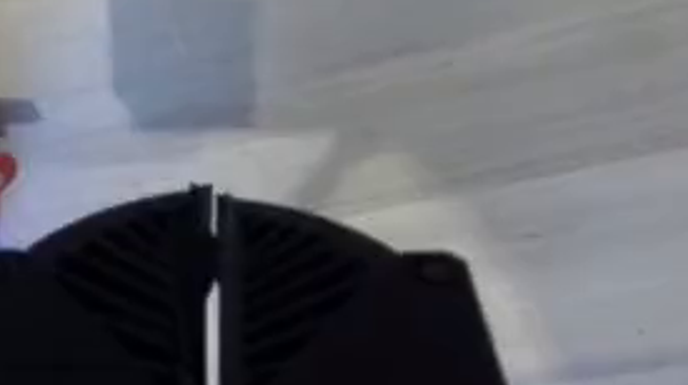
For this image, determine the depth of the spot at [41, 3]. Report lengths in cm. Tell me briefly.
Looking through the camera, the spot at [41, 3] is about 21.6cm away.
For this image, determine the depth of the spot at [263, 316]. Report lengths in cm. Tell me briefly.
Looking through the camera, the spot at [263, 316] is about 14.4cm away.
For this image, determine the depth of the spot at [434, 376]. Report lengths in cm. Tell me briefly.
Looking through the camera, the spot at [434, 376] is about 13.0cm away.
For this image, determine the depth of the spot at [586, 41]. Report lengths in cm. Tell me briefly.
Looking through the camera, the spot at [586, 41] is about 23.7cm away.
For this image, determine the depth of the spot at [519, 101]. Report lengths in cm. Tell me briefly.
Looking through the camera, the spot at [519, 101] is about 24.7cm away.
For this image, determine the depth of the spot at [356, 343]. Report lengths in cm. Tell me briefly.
Looking through the camera, the spot at [356, 343] is about 13.5cm away.
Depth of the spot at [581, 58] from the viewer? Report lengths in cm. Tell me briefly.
The depth of the spot at [581, 58] is 24.0cm.
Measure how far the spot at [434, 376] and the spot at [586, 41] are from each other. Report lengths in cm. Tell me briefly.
The real-world distance between the spot at [434, 376] and the spot at [586, 41] is approximately 13.3cm.
